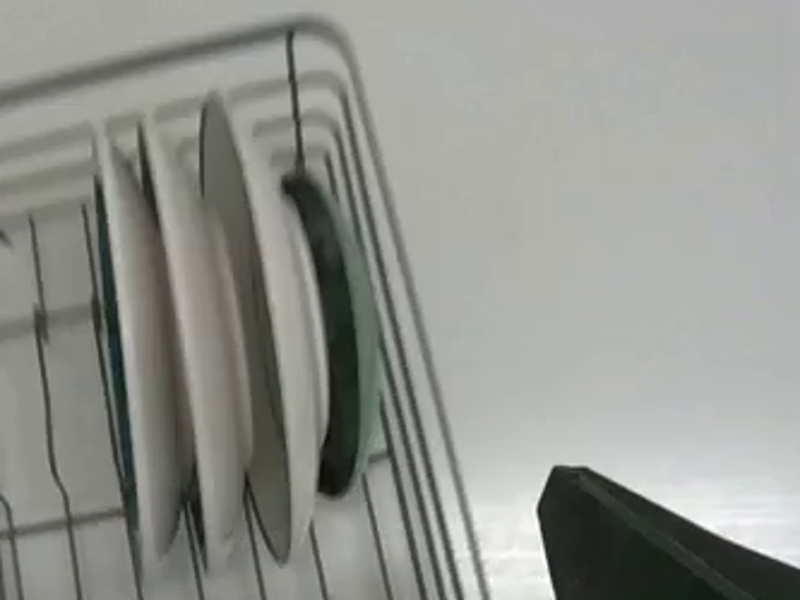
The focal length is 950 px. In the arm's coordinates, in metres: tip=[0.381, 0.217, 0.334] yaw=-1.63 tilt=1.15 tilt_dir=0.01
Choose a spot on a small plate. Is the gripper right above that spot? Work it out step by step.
Small plate: at (344, 289)
Spot straight below the gripper: (371, 584)
Offset right in the image ≈ 0.002 m
Offset up in the image ≈ 0.107 m
Image right, in the arm's axes = (cos(yaw), sin(yaw)) = (cos(-1.63), sin(-1.63)) = (-0.059, -0.998)
Image up, in the arm's axes = (-sin(yaw), cos(yaw)) = (0.998, -0.059)
Move = offset right × image right + offset up × image up = 0.002 × (-0.059, -0.998) + 0.107 × (0.998, -0.059) = (0.107, -0.008) m
Target = tip + move = (0.381, 0.217) + (0.107, -0.008) = (0.488, 0.209) m
Distance to move = √(0.107² + (-0.008)²) = 0.107 m
Lined up (within 0.02 m)? 0.107 ≥ 0.02, so no
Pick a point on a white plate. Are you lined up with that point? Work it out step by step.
White plate: at (207, 308)
Spot straight below the gripper: (371, 584)
Offset right in the image ≈ -0.045 m
Offset up in the image ≈ 0.090 m
Image right, in the arm's axes = (cos(yaw), sin(yaw)) = (cos(-1.63), sin(-1.63)) = (-0.059, -0.998)
Image up, in the arm's axes = (-sin(yaw), cos(yaw)) = (0.998, -0.059)
Move = offset right × image right + offset up × image up = -0.045 × (-0.059, -0.998) + 0.090 × (0.998, -0.059) = (0.092, 0.040) m
Target = tip + move = (0.381, 0.217) + (0.092, 0.040) = (0.473, 0.257) m
Distance to move = √(0.092² + 0.040²) = 0.100 m
Lined up (within 0.02 m)? 0.100 ≥ 0.02, so no
